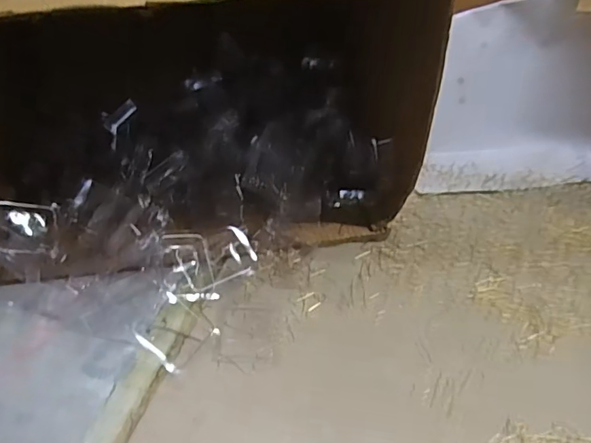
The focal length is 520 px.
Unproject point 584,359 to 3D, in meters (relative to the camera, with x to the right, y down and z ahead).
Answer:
(0.280, 0.137, 0.543)

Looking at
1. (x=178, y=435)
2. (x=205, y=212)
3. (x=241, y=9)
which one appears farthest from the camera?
(x=241, y=9)

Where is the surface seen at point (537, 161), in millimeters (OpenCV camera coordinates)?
(375, -93, 871)

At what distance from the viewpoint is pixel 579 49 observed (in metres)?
0.857

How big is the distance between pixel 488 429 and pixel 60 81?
66.7 centimetres

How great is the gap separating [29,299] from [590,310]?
2.094 ft

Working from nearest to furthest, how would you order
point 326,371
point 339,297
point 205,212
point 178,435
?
1. point 178,435
2. point 326,371
3. point 339,297
4. point 205,212

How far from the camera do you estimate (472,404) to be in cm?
49.5

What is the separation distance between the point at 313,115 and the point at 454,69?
0.270m

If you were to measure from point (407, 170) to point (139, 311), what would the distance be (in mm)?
371

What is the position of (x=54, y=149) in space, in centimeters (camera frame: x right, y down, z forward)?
(-34.4, -10.3, 70.0)

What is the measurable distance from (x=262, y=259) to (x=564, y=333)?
34.0 centimetres

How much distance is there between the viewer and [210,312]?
588 millimetres

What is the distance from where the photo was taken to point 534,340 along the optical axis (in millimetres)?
563

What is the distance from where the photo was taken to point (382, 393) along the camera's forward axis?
19.83 inches

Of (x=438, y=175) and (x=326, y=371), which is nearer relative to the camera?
(x=326, y=371)

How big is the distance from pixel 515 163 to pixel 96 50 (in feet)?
2.202

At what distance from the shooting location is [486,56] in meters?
0.882

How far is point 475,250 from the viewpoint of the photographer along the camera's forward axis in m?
0.695

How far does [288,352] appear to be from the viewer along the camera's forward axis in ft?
1.759

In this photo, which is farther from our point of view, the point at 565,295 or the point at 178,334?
the point at 565,295

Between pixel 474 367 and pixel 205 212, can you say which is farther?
pixel 205 212

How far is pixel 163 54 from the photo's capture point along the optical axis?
0.803 meters
